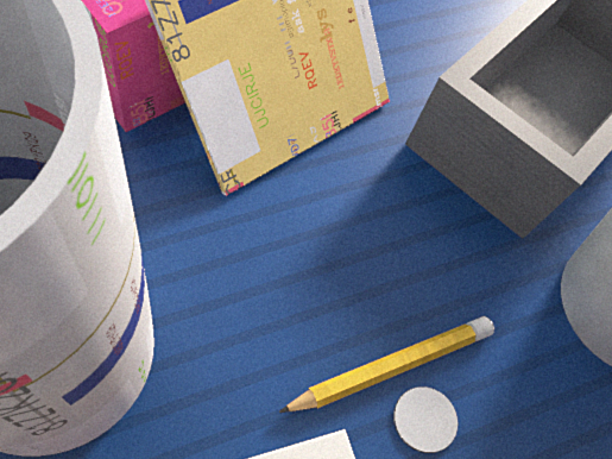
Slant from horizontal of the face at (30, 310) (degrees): 90
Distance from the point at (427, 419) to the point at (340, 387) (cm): 3
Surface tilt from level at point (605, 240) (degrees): 81
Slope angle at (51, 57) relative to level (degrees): 90
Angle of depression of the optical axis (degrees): 60
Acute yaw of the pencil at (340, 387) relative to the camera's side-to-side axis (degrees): 25
